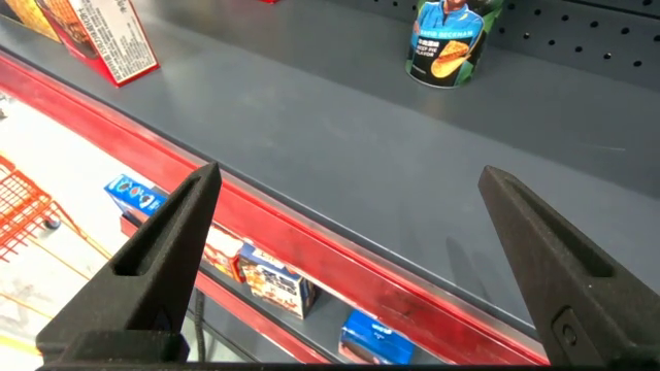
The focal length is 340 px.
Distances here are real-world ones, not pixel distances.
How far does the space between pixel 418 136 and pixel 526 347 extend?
0.173 metres

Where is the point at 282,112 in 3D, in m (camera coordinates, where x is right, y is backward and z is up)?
(-0.043, -0.307, 0.067)

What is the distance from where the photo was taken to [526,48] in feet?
1.213

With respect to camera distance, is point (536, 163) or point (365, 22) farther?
point (365, 22)

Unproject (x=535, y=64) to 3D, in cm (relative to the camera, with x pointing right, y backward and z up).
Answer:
(22.3, -36.4, 13.2)

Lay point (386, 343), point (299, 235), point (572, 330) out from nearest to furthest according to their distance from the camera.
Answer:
point (572, 330), point (299, 235), point (386, 343)

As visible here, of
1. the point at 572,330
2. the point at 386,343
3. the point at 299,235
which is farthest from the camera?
the point at 386,343

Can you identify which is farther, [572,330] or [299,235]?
[299,235]

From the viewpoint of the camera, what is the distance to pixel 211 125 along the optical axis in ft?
0.973

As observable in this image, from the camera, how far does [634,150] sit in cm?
29.2

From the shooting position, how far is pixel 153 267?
77 millimetres

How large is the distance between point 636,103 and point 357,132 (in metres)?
0.282

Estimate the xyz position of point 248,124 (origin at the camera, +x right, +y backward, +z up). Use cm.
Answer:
(-7.1, -29.7, 5.4)

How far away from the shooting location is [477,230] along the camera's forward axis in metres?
0.237

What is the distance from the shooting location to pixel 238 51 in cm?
36.8

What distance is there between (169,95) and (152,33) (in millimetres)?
127

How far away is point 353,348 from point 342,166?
1.062ft

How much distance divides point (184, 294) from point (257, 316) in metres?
0.568

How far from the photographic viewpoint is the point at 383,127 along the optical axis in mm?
299

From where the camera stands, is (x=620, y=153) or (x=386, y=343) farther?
(x=386, y=343)

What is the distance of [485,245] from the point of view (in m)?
0.229

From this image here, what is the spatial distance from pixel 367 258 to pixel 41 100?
37.3 cm

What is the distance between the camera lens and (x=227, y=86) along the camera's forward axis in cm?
33.1
